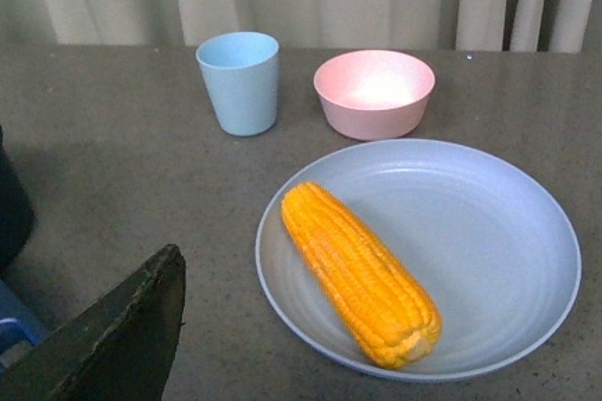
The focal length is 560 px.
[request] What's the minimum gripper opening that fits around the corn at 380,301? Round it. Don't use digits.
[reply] five centimetres
